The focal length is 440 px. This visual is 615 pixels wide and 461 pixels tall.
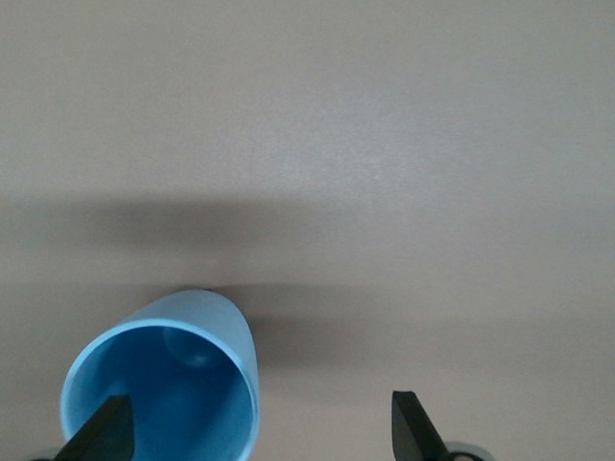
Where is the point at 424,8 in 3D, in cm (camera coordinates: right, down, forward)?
(6.7, -12.8, 25.8)

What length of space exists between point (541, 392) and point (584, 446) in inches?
1.96

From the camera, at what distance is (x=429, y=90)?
0.863 ft

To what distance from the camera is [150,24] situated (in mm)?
250

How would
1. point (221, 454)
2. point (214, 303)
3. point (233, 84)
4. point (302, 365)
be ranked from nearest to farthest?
point (221, 454), point (214, 303), point (233, 84), point (302, 365)

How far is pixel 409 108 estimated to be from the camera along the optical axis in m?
0.26

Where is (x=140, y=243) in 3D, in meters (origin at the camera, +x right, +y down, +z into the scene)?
(-0.101, 0.008, 0.263)

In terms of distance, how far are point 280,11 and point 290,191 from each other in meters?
0.10

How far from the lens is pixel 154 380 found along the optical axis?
0.23 metres

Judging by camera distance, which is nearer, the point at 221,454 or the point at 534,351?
the point at 221,454

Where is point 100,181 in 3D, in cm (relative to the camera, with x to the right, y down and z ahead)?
(-12.3, -2.9, 25.8)

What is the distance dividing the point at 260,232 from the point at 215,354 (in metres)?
0.08

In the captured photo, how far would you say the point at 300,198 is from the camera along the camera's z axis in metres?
0.27

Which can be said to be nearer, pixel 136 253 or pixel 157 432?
pixel 157 432

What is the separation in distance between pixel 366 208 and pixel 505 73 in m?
0.11

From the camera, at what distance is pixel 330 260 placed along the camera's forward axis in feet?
0.89

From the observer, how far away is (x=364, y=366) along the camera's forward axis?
0.915ft

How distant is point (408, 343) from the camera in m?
0.28

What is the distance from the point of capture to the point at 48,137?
9.96 inches

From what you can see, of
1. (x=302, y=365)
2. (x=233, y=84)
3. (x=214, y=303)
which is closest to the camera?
(x=214, y=303)

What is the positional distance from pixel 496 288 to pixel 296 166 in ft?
0.48

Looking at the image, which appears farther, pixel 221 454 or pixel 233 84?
pixel 233 84

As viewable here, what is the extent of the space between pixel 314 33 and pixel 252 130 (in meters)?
0.07
